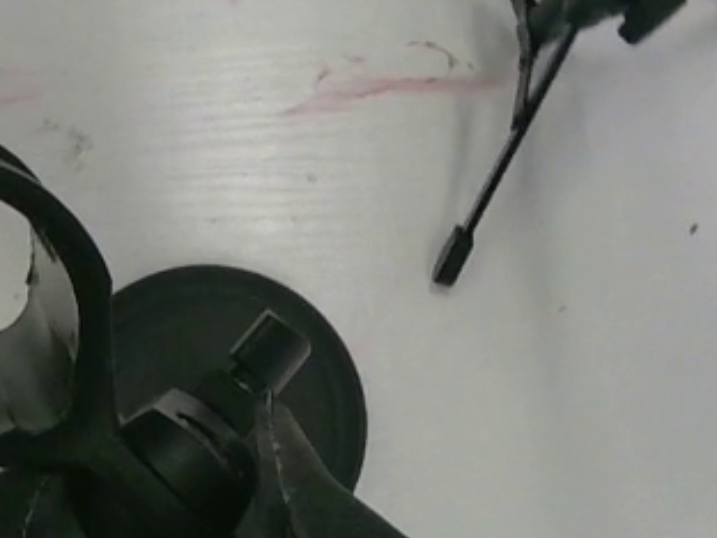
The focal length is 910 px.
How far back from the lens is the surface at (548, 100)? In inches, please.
Roughly 15.0in
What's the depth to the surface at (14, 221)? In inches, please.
Roughly 13.0in
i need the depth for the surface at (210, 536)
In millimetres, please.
Roughly 107mm
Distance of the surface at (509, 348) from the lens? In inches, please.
Roughly 14.2in
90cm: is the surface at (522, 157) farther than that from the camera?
No
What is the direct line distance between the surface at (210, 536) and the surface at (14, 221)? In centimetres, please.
Roughly 25.6cm
